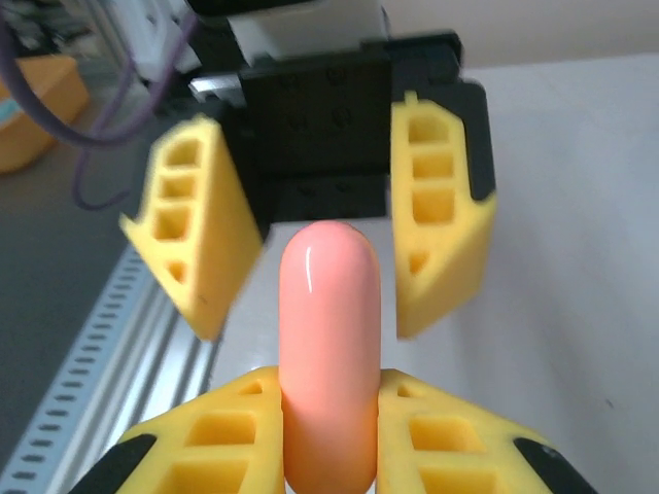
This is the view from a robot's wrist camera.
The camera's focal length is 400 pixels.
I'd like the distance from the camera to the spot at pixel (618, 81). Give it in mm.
512
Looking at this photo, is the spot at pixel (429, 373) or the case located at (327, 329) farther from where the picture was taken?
spot at pixel (429, 373)
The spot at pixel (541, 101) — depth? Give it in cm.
50.8
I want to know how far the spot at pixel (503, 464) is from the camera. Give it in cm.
5.7
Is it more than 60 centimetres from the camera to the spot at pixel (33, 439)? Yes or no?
No
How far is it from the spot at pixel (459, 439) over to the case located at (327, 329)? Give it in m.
0.030
